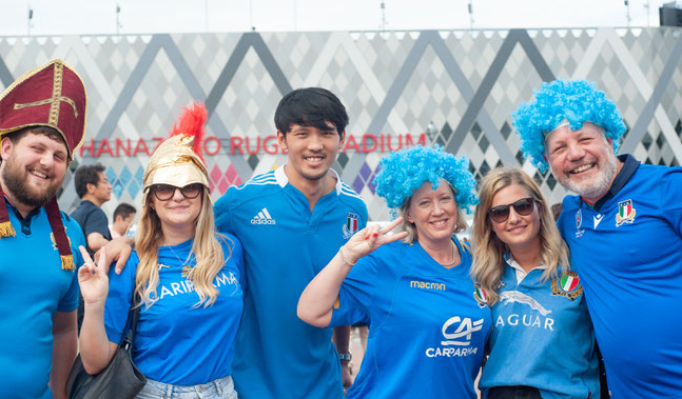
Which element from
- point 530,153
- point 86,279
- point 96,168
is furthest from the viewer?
point 96,168

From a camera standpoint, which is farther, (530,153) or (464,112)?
(464,112)

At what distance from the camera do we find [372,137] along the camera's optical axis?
112 feet

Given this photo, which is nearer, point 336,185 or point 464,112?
point 336,185

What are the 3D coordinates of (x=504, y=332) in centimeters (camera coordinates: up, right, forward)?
(-66, 81, 375)

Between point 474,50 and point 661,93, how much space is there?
9218 millimetres

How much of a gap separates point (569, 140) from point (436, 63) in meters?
32.1

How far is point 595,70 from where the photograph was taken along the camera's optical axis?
35.6m

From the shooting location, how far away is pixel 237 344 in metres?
4.18

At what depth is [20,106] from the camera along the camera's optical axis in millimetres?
3594

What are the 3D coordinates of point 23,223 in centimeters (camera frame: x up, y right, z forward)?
(-12, -151, 351)

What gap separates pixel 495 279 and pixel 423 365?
24.0 inches

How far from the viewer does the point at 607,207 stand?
3.82 metres

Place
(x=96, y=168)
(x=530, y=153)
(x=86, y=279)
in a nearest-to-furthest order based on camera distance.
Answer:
(x=86, y=279), (x=530, y=153), (x=96, y=168)

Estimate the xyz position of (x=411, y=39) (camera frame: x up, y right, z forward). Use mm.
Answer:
(7515, 3305, 35169)

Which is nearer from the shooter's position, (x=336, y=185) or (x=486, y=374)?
(x=486, y=374)

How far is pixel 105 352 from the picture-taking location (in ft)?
11.2

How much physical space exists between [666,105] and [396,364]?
120ft

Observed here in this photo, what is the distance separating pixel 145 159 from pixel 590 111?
31.5m

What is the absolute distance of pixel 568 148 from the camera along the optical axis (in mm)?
3940

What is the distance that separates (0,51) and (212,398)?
3490 centimetres

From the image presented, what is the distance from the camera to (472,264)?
155 inches

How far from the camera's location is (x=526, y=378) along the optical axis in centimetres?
362
